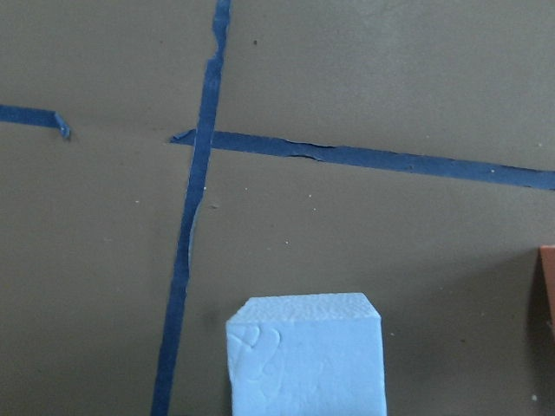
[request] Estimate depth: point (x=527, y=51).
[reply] Approximately 20.9 centimeters
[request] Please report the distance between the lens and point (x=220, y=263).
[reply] Approximately 21.6 centimeters
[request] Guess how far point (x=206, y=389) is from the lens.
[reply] Approximately 21.1 centimeters
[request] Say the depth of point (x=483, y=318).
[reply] Approximately 20.1 centimeters
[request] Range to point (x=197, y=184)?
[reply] Approximately 22.1 centimeters
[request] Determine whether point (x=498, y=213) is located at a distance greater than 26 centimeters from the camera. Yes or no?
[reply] No
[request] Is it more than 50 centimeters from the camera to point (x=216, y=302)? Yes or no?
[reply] No
